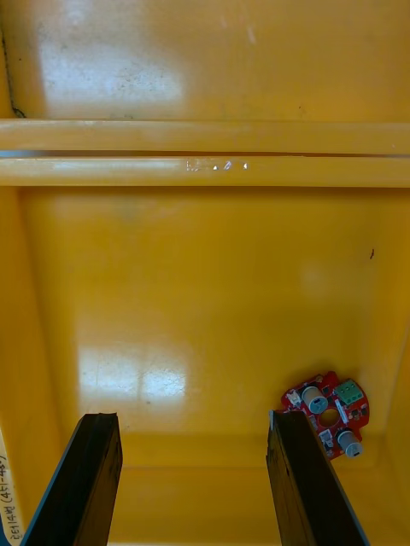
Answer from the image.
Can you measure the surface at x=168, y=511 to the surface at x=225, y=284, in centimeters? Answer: 20.9 cm
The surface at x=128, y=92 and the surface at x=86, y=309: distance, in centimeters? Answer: 16.5 cm
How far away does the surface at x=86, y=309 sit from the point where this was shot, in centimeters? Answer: 27.2 cm
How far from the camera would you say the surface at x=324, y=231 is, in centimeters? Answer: 24.8 cm
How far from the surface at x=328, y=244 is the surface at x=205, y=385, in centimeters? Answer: 15.6 cm
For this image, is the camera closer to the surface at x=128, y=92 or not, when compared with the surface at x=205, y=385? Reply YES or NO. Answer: YES
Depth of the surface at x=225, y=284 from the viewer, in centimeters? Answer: 26.2 cm
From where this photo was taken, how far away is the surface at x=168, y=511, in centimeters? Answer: 29.2 cm
